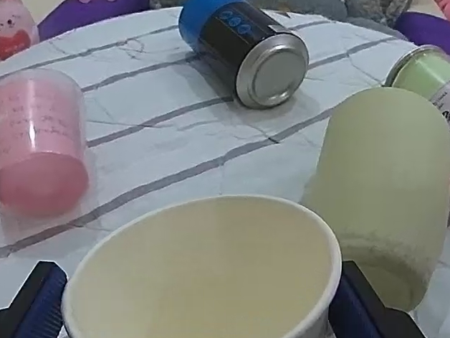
Suppose a straight sweep across the picture passes the dark can at (252, 54) and then the green cup at (380, 186). Does it end on the left or right side?

right

Suppose a detector swapped the horizontal pixel positions of the dark can at (252, 54) and the green cup at (380, 186), with x growing rightward. Would the x-value it gives the dark can at (252, 54) be too small or too large?

too large

If the camera fired its flash, would the dark can at (252, 54) catch less of that light than the green cup at (380, 186)?

yes

Treating the picture as a map oriented with south at the top, which is further south: the green cup at (380, 186) or the white paper cup at (200, 306)?

the green cup

